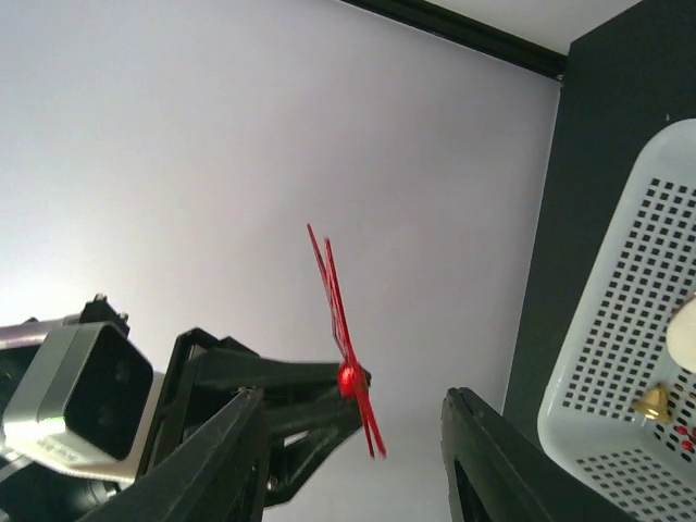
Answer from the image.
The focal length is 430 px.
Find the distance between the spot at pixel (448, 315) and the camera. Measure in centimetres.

70.8 cm

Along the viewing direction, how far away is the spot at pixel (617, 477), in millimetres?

396 mm

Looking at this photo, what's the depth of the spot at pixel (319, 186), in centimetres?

64.5 cm

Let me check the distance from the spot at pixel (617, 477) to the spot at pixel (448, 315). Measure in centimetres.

34.2 cm

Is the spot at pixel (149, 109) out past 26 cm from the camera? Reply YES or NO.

YES

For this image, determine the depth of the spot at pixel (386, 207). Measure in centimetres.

67.3 cm

